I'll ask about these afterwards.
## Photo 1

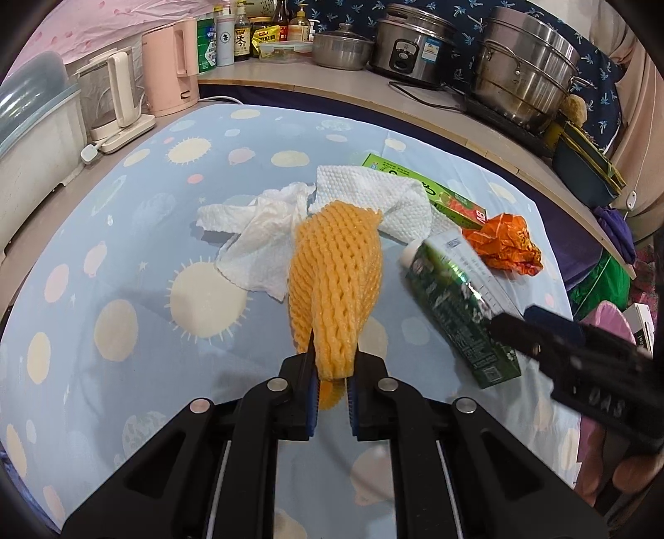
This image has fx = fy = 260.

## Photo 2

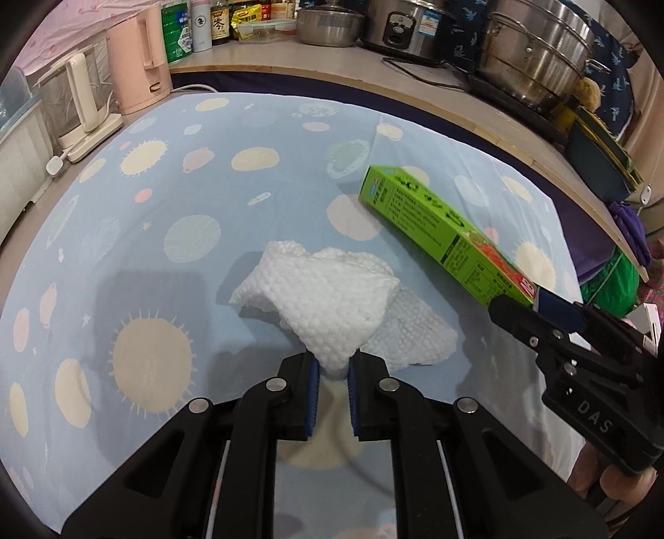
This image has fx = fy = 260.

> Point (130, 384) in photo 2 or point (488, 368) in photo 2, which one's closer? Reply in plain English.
Point (130, 384) in photo 2 is nearer the lens.
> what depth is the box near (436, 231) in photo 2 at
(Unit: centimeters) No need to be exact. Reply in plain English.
That's 15 cm.
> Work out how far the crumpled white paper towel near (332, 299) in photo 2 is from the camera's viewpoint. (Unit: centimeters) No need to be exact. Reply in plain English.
Depth: 10 cm.
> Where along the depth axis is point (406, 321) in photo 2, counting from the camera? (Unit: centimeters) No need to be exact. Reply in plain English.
The depth is 13 cm.
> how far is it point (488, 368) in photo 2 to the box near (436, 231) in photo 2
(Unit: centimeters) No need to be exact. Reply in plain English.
Around 10 cm.
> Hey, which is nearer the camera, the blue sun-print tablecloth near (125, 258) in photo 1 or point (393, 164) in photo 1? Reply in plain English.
the blue sun-print tablecloth near (125, 258) in photo 1
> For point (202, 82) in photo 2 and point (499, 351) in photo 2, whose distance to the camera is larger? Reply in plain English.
The more distant is point (202, 82) in photo 2.
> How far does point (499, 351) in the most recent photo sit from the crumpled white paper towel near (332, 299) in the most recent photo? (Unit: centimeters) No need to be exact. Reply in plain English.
Best guess: 14 cm.
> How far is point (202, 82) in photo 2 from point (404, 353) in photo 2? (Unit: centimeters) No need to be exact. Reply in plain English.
62 cm
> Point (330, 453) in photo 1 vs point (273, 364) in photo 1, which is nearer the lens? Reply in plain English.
It's point (330, 453) in photo 1.
